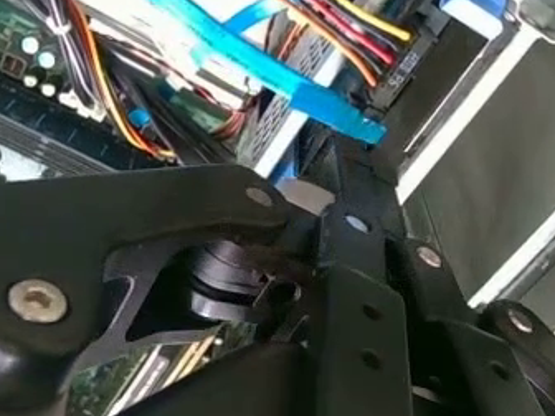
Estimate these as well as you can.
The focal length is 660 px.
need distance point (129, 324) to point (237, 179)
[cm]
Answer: They're about 3.1 centimetres apart.
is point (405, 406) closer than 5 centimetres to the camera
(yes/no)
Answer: No.
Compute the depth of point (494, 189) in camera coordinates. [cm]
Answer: Its depth is about 26.8 centimetres.
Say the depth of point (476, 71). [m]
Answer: Approximately 0.185 metres.
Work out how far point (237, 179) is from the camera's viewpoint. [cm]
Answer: I'd estimate 11.4 centimetres.
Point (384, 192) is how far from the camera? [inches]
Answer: Estimated at 5.6 inches.
